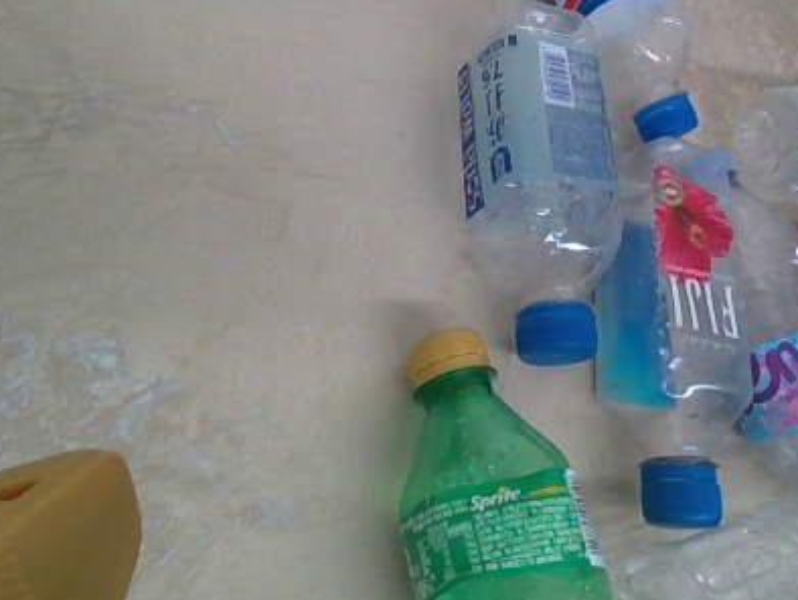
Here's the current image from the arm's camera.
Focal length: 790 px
1. Up or down in the image: which way must the blue cap seen at (553,329) move to reach the green bottle?
Down.
2. In the frame, are the jaws right or left of the blue cap seen at (553,329)?
Left.
